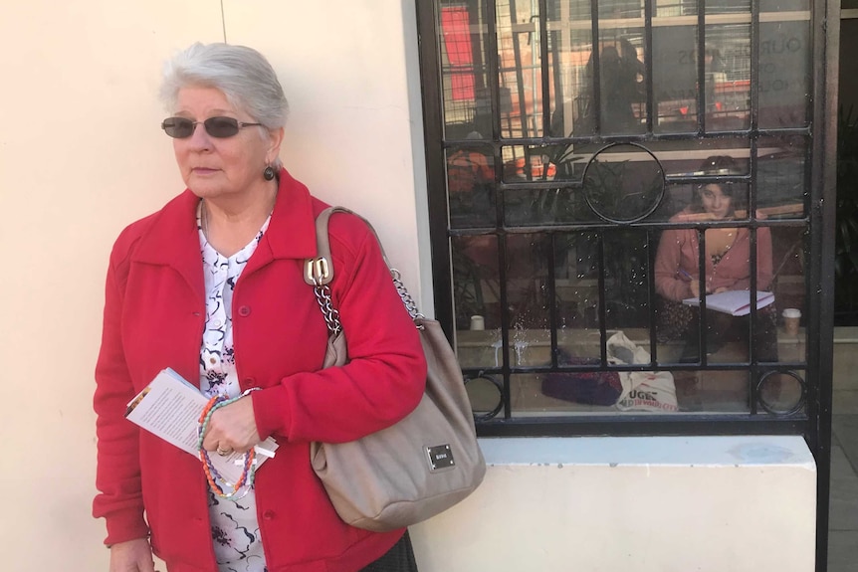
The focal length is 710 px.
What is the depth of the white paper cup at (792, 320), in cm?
226.2
